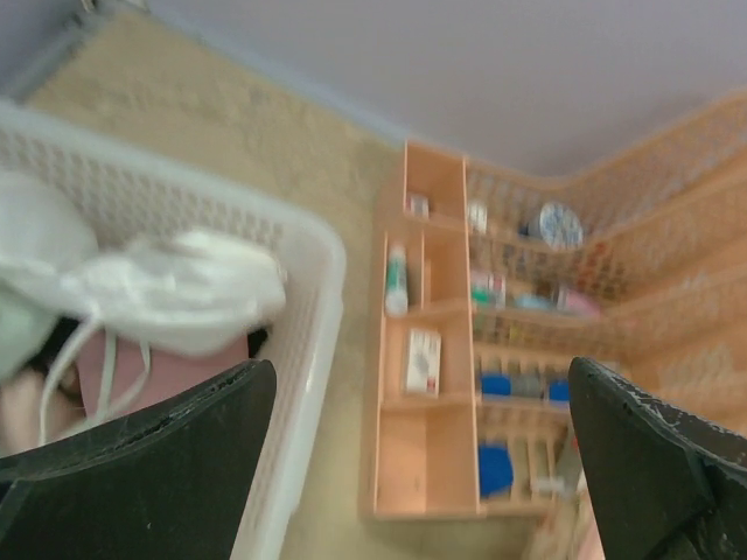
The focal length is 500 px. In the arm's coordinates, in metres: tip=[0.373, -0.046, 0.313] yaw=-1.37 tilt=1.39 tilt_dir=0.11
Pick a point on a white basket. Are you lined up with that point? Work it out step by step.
White basket: pixel (137, 191)
Going straight down, the gripper lands at: (287, 471)
Error right in the picture ≈ -0.130 m
Error up in the picture ≈ 0.179 m
Picture right, in the arm's axes = (cos(yaw), sin(yaw)) = (cos(-1.37), sin(-1.37)) = (0.199, -0.980)
Picture up, in the arm's axes = (-sin(yaw), cos(yaw)) = (0.980, 0.199)
Move = error right × picture right + error up × picture up = -0.130 × (0.199, -0.980) + 0.179 × (0.980, 0.199) = (0.150, 0.163) m
Goal = tip + move = (0.373, -0.046) + (0.150, 0.163) = (0.523, 0.117) m
Distance to move = √(0.150² + 0.163²) = 0.222 m
Lined up (within 0.02 m)? 0.222 ≥ 0.02, so no
